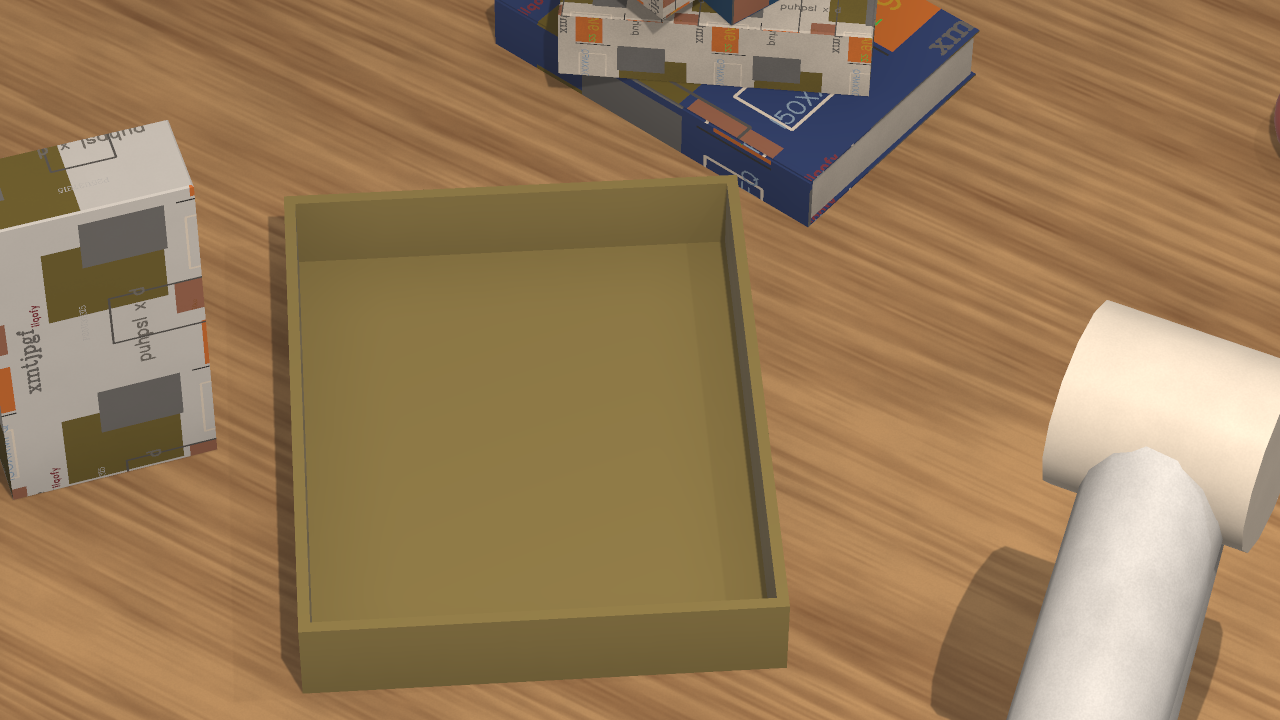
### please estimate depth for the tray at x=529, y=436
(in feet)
6.8

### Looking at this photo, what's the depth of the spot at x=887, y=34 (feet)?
7.2

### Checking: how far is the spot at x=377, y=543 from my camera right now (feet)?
6.6

